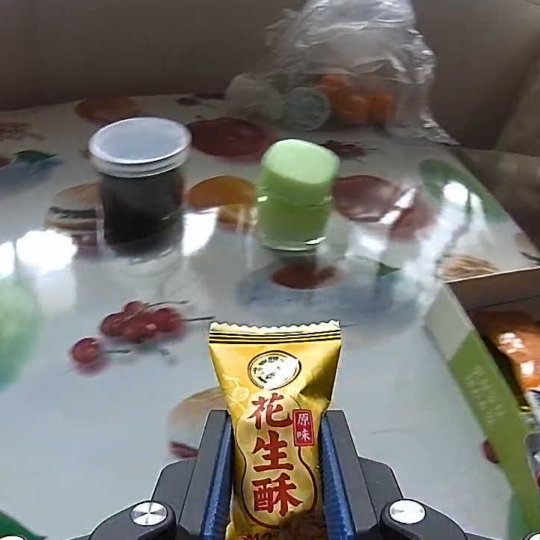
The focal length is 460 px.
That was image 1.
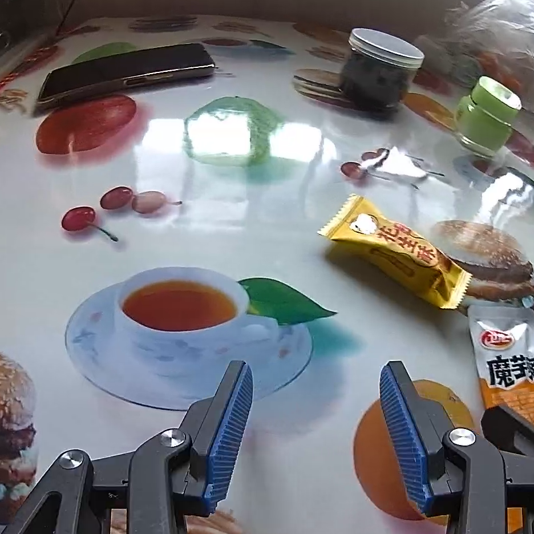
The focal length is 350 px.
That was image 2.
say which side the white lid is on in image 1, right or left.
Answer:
left
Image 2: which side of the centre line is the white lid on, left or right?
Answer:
right
